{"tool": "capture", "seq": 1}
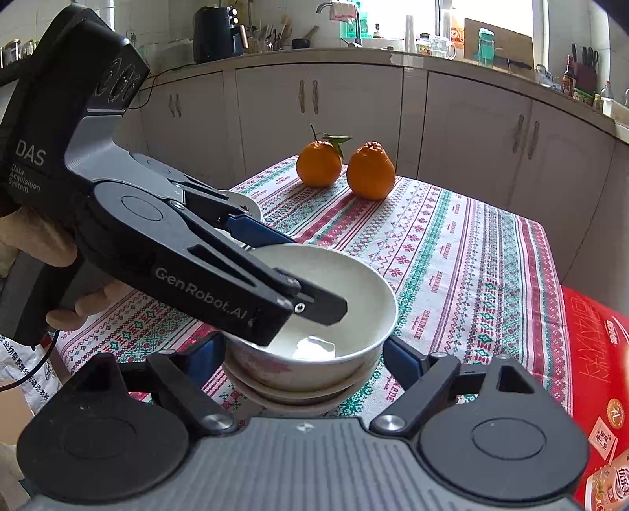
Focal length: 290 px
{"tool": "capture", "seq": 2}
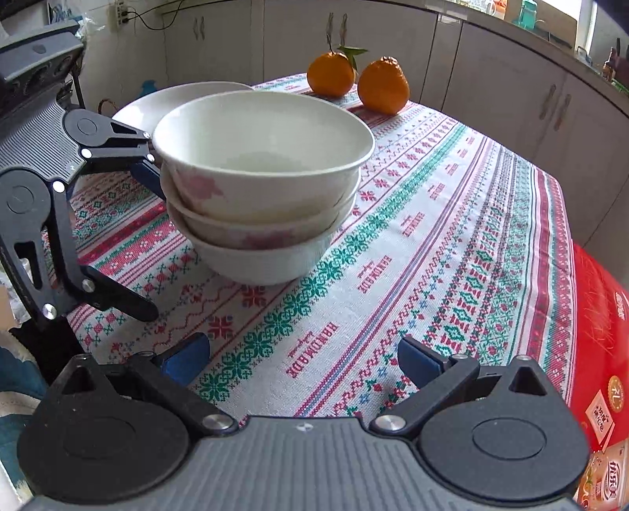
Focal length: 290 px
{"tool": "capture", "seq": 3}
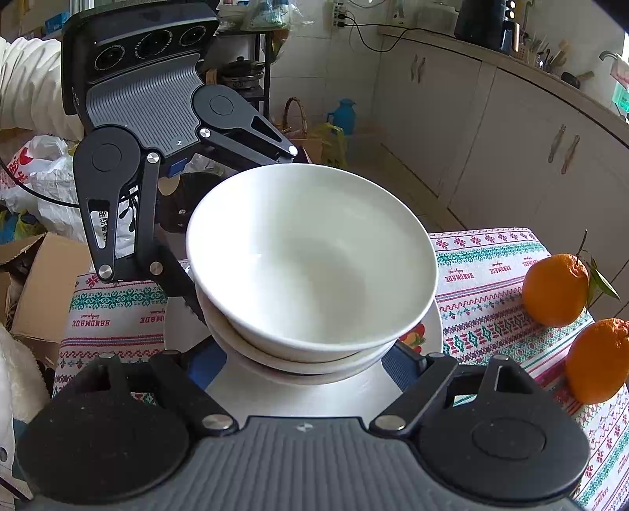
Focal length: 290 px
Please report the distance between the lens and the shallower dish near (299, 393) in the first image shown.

5.4 in

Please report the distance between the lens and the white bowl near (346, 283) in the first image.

7.4 in

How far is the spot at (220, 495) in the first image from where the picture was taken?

1.4 in

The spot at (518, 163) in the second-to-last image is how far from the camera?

14.3 in

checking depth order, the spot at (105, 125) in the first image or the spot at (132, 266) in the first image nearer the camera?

The spot at (132, 266) in the first image

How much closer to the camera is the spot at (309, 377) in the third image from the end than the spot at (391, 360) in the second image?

1.3 in

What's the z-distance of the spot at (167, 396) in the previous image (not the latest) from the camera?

2.6 in

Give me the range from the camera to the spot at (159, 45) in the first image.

48.9 in

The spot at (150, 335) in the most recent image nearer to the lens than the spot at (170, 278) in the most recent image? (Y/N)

N

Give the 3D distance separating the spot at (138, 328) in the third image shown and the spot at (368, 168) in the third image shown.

62.5 in

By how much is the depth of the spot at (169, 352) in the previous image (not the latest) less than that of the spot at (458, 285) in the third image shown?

6.6 in

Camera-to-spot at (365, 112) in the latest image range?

63.2 in

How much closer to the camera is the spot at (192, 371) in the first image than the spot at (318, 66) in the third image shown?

48.8 in

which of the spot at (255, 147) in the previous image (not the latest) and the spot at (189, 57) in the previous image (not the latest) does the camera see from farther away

The spot at (189, 57) in the previous image (not the latest)

